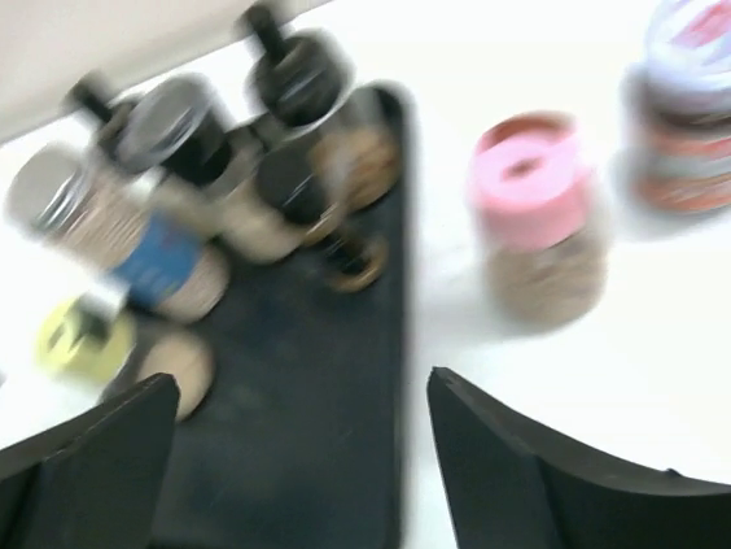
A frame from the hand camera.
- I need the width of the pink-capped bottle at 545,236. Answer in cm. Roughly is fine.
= 5
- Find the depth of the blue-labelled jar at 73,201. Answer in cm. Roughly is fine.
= 29
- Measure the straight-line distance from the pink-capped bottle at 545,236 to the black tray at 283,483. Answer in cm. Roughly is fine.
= 21
